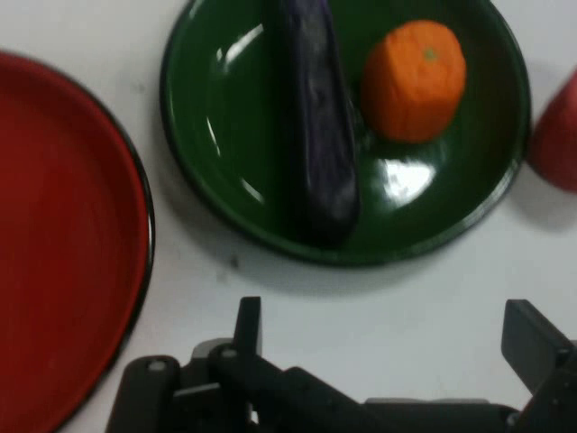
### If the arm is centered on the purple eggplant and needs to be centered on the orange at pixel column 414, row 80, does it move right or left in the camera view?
Right

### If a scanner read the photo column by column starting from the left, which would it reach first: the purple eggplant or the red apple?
The purple eggplant

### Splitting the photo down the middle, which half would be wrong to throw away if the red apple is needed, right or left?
Right

